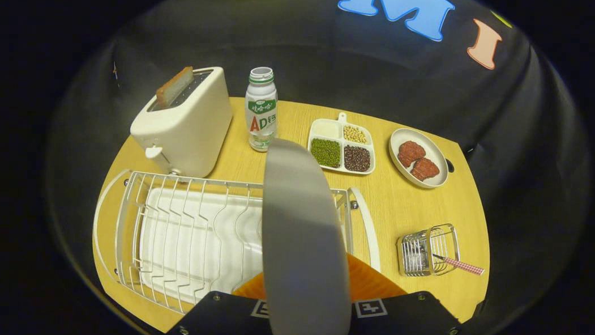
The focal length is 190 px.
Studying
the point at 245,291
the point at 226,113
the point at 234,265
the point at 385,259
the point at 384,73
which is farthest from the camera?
the point at 384,73

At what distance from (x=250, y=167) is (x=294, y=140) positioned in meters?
0.119

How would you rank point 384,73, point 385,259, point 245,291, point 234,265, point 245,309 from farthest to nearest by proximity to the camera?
point 384,73
point 385,259
point 234,265
point 245,291
point 245,309

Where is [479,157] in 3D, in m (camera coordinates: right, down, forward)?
(0.836, -0.083, 0.551)

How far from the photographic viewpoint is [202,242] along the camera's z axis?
0.821 feet

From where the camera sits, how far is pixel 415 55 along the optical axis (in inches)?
14.31

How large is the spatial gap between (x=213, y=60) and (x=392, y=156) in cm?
57.5

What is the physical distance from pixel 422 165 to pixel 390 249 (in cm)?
25.2

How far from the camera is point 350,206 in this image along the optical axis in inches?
9.31

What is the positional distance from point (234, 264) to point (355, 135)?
39.4cm

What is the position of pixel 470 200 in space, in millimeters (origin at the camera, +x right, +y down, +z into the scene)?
(491, 99, 351)

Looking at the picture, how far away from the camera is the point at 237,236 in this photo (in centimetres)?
26.4

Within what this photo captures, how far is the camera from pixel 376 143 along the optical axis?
43.2 cm

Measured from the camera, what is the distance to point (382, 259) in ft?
0.859

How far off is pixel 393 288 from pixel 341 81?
0.573 metres

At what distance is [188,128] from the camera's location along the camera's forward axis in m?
0.220

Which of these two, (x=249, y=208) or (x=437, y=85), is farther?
(x=437, y=85)

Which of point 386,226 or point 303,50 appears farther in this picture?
point 303,50

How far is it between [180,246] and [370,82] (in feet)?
2.169

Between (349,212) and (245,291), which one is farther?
(349,212)

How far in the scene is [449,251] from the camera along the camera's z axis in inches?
10.44

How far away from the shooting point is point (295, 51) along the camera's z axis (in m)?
0.413

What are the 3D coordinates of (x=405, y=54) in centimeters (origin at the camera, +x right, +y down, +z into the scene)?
(28.9, -39.2, 37.1)
